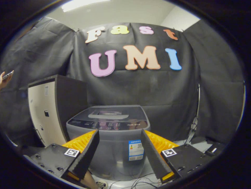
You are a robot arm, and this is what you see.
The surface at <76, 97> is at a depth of 0.44 m.
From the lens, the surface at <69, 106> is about 0.36 m away.
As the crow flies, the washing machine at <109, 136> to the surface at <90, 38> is 1.17 m.
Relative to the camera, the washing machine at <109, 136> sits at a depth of 0.26 m.
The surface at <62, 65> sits 0.68 m from the camera.
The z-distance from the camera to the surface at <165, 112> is 0.74 m.
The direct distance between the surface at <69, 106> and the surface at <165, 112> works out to 0.78 m.
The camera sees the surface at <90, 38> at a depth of 0.78 m.
